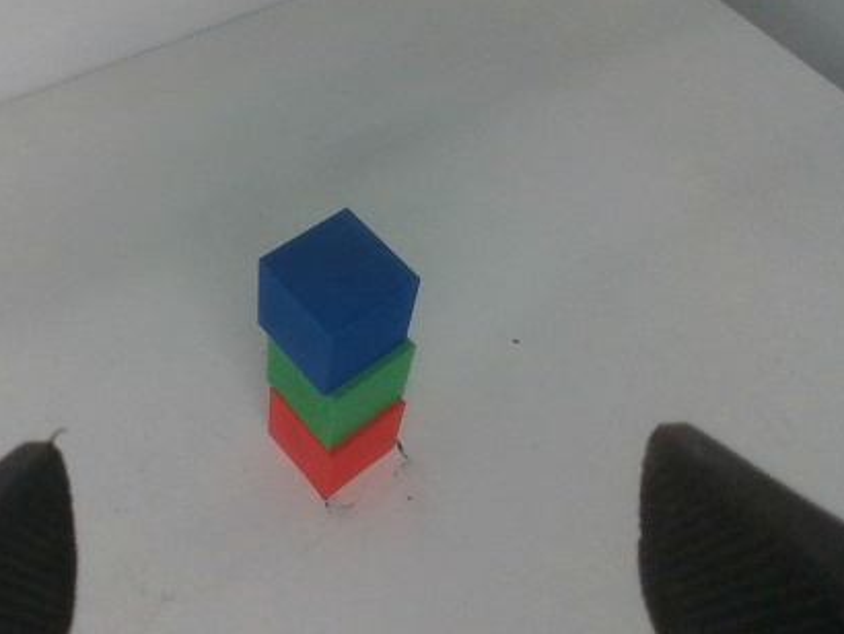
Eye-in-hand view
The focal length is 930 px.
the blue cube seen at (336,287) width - 6.5 centimetres.
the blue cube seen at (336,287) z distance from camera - 39.0 centimetres.
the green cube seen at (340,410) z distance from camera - 42.6 centimetres.
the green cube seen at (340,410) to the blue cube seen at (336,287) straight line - 6.7 centimetres.
